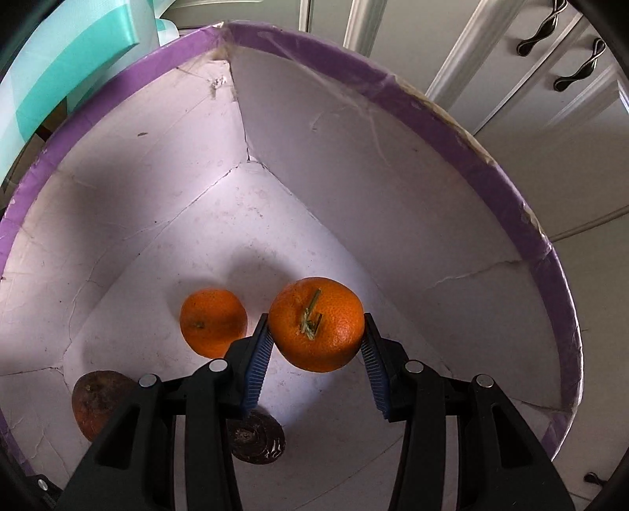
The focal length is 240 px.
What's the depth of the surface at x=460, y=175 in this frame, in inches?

2.6 in.

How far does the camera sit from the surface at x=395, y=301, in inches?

6.3 in.

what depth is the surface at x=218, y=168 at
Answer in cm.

15.5 cm.

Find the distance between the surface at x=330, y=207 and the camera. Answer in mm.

142 mm.

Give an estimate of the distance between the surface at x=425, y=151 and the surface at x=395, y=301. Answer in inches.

4.4 in.

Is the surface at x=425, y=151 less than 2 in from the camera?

No.

